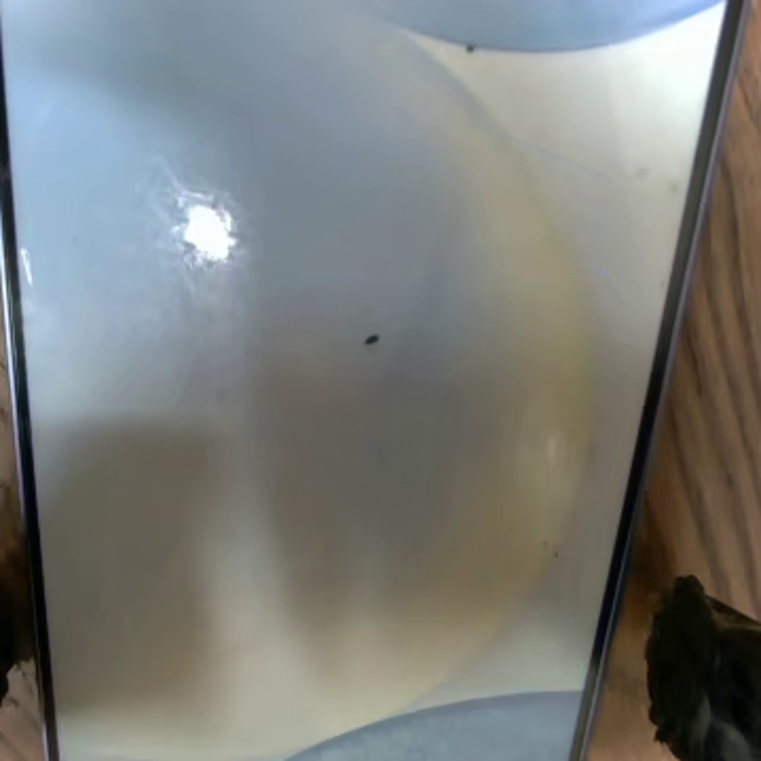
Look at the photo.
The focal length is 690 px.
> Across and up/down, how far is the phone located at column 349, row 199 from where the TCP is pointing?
Right 2 mm, then up 56 mm.
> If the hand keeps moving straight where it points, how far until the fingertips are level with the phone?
Approx. 10 mm.
